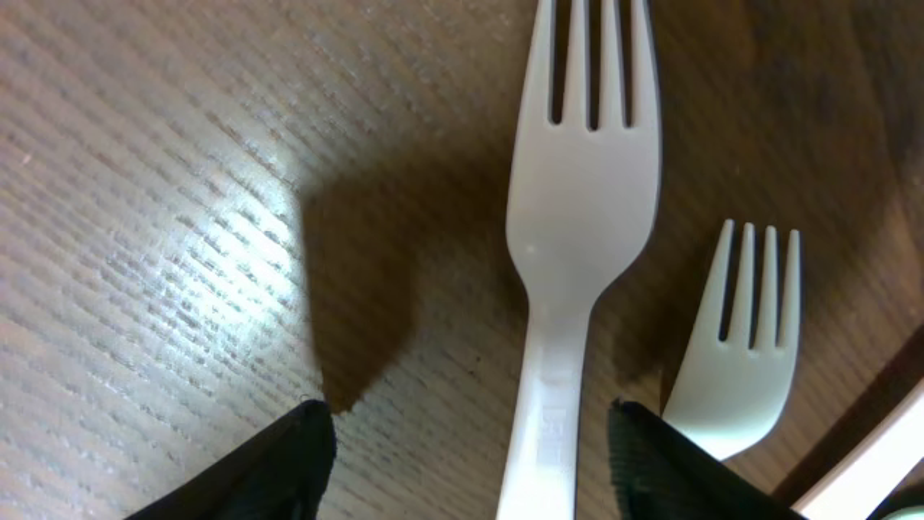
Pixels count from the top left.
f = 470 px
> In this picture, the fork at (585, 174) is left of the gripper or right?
Right.
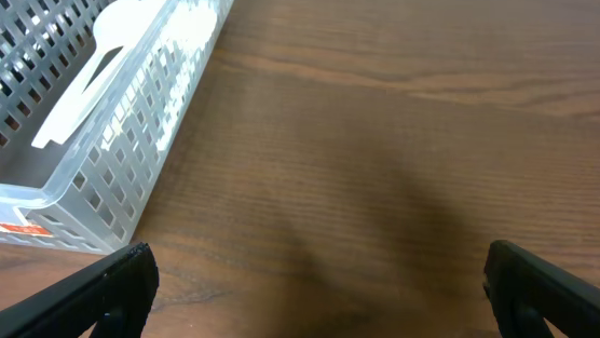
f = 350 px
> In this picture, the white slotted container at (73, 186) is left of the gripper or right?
Left.
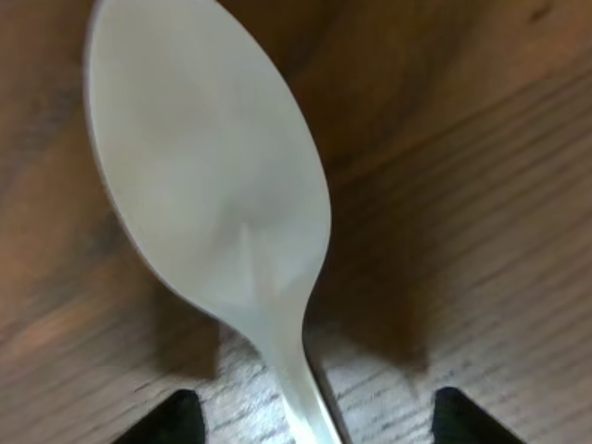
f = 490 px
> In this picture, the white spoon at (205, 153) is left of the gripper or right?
Left.
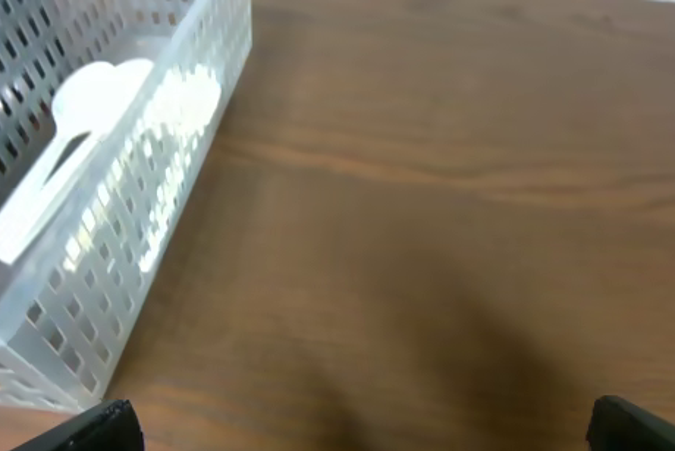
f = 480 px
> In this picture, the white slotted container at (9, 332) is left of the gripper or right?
Left.
